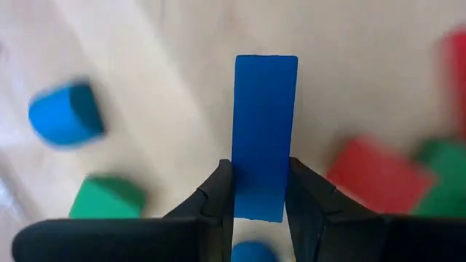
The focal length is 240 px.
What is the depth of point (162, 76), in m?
0.141
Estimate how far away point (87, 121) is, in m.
0.140
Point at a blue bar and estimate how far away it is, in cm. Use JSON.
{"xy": [263, 131], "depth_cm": 9.5}
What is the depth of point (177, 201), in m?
0.150
